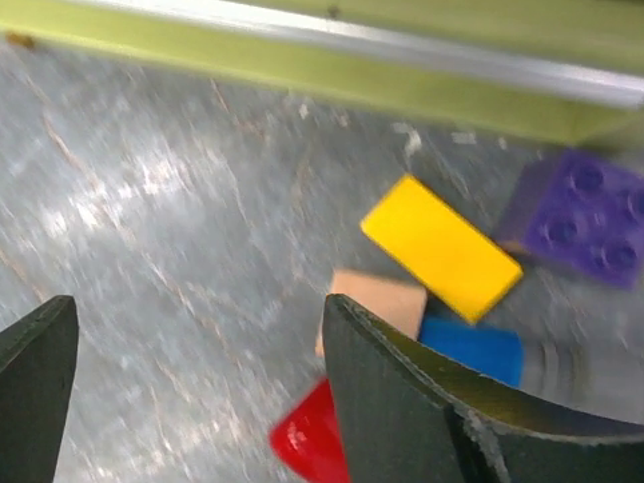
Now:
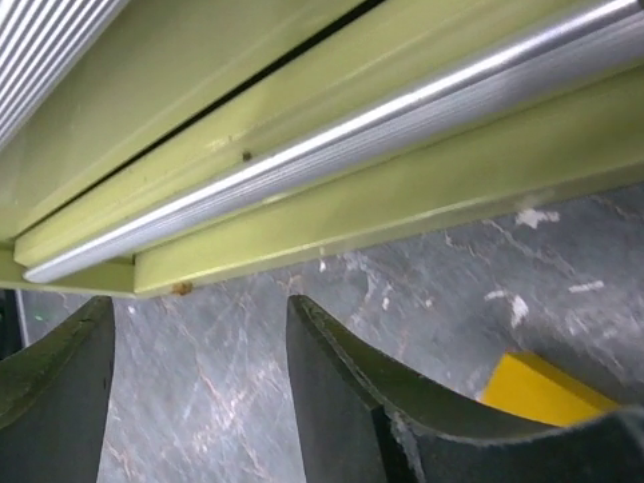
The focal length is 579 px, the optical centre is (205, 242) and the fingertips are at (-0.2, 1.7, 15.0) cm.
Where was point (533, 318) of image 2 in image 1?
[424, 151]
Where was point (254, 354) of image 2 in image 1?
[137, 126]
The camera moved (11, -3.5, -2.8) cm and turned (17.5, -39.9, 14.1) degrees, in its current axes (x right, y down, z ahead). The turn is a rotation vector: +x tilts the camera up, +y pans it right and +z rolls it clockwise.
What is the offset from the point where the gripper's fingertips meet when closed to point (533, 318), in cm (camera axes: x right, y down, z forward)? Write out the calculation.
In image 1: (424, 151)
Lens distortion: small
Corrected for the turn = (424, 151) rotated by (-17.5, 39.9, -14.1) degrees = (1160, 165)
Disparity in x = 1160 − 533 = 627 px
Pixels from centre = 1160 − 205 = 955 px
Depth = (focal length × move right − pixels from centre × move ahead) ÷ disparity = (579 × 11 − 955 × (-2.8)) ÷ 627 = (6369 − (-2674)) ÷ 627 = 9043 ÷ 627 = 14.4 cm
Right of the camera = (x − centre x) × depth ÷ focal length = (533 − 205) × 14.4 ÷ 579 = 8.2 cm
Down from the camera = (y − centre y) × depth ÷ focal length = (318 − 242) × 14.4 ÷ 579 = 1.9 cm
Offset = (right, down, depth) − fingertips = (8.2, 1.9, 14.4) − (-0.2, 1.7, 15.0) = (8.4, 0.2, -0.6) cm
Between the fingers? no
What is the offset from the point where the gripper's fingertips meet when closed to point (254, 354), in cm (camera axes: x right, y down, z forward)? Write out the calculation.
In image 1: (137, 126)
Lens distortion: small
Corrected for the turn = (137, 126) rotated by (-17.5, 39.9, -14.1) degrees = (572, 272)
Disparity in x = 572 − 254 = 318 px
Pixels from centre = 572 − 205 = 367 px
Depth = (focal length × move right − pixels from centre × move ahead) ÷ disparity = (579 × 11 − 367 × (-2.8)) ÷ 318 = (6369 − (-1027.6)) ÷ 318 = 7396.6 ÷ 318 = 23.3 cm
Right of the camera = (x − centre x) × depth ÷ focal length = (254 − 205) × 23.3 ÷ 579 = 2.0 cm
Down from the camera = (y − centre y) × depth ÷ focal length = (354 − 242) × 23.3 ÷ 579 = 4.5 cm
Offset = (right, down, depth) − fingertips = (2.0, 4.5, 23.3) − (-0.2, 1.7, 15.0) = (2.2, 2.8, 8.3) cm
Between the fingers? no
